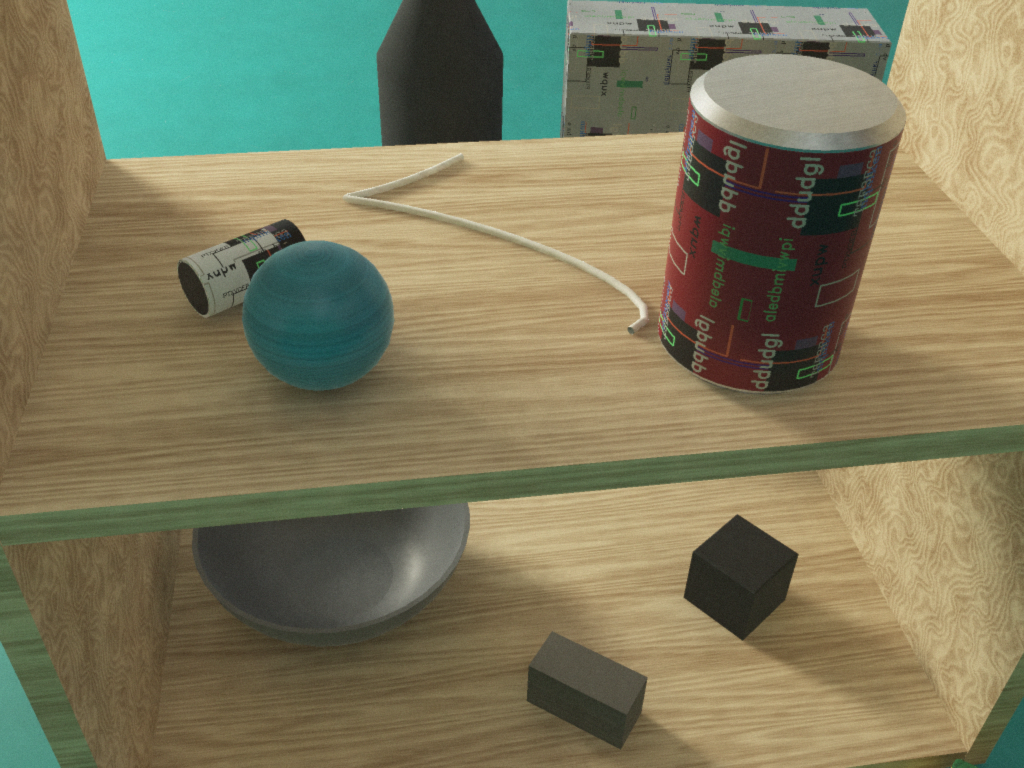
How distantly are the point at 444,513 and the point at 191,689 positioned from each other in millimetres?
174

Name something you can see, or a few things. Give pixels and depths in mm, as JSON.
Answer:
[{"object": "block", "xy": [586, 689], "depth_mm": 537}]

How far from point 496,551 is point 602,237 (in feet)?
0.805

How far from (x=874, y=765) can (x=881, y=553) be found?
0.134 metres

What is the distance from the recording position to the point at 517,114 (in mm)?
1181

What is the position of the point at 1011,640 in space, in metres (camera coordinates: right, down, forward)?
(0.245, 0.126, 0.504)

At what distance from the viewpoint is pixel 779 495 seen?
69.6cm

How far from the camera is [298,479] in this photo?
1.181 feet

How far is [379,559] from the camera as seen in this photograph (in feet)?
2.099

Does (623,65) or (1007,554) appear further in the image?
(623,65)

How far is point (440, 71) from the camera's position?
0.679m

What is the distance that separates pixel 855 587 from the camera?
2.087 feet

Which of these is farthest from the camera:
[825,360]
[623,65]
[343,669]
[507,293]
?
[623,65]

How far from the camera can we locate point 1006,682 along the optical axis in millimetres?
511

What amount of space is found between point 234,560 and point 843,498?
15.34 inches

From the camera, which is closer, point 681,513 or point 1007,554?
point 1007,554

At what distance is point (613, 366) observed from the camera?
0.413 meters

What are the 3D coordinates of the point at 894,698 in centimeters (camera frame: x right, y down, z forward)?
(21.4, 17.6, 57.5)
